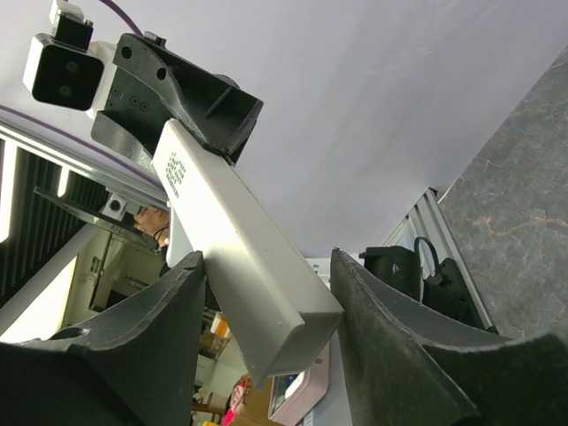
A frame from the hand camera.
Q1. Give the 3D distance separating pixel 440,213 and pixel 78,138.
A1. 74 cm

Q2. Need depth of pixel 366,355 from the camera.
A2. 9 cm

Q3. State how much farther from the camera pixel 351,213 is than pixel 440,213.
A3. 13 cm

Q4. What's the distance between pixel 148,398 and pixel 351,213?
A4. 77 cm

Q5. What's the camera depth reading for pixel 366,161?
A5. 76 cm

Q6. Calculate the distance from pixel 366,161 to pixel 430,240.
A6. 20 cm

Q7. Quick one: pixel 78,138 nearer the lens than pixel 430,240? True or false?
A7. false

